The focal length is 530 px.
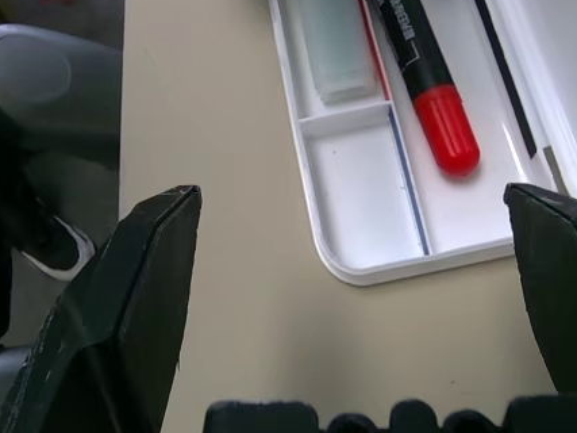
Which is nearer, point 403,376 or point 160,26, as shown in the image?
point 403,376

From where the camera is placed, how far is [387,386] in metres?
0.18

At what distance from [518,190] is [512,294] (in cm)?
8.6

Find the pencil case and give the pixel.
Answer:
(361, 196)

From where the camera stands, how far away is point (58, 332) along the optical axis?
0.08 m

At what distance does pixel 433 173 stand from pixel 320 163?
0.04 m

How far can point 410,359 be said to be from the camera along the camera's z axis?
0.609 ft

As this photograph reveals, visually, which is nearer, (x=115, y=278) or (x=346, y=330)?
(x=115, y=278)

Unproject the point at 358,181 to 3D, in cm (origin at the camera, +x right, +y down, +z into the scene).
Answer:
(2.7, -1.3, 20.3)

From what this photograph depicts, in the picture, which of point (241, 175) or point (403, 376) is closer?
point (403, 376)

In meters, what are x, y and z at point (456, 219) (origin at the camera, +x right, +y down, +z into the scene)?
(0.061, 0.001, 0.191)

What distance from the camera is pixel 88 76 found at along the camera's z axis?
0.41 metres

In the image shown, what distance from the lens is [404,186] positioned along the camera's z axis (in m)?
0.20

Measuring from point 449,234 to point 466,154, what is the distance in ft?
0.10

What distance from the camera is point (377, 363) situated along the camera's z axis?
187mm

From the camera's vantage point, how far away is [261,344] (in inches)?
7.62

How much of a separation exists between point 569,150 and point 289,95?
0.348ft

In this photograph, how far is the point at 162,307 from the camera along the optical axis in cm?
9.9
